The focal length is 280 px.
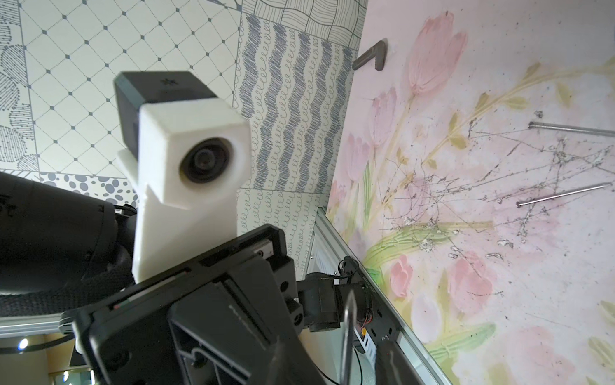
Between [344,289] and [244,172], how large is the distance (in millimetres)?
459

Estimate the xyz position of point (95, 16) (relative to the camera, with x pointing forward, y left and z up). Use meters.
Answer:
(0.519, 0.368, 0.286)

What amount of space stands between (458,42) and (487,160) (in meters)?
0.161

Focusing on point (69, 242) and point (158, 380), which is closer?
point (158, 380)

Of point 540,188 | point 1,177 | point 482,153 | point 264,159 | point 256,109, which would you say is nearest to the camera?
point 1,177

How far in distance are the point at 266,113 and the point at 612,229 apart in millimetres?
601

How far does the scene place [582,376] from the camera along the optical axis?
8.66 inches

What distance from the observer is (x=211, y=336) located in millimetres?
109

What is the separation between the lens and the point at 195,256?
148mm

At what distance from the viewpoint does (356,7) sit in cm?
63.9

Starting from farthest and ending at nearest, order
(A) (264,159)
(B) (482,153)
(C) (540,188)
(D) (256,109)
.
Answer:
(A) (264,159) > (D) (256,109) > (B) (482,153) > (C) (540,188)

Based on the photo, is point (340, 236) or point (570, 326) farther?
point (340, 236)

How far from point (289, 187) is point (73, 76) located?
467mm

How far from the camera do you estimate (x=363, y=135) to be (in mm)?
581

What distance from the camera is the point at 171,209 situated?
11.9 centimetres

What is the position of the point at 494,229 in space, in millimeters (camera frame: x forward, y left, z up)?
(302, -216, -39)

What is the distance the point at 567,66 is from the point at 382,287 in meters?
0.384

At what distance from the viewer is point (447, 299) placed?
35.7 cm

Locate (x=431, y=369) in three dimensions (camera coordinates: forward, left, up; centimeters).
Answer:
(37.6, -17.7, -23.4)

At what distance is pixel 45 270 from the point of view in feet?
0.505

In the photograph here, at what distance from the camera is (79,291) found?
0.166 meters

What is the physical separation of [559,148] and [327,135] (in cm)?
52.1

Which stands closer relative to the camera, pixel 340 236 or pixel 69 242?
pixel 69 242
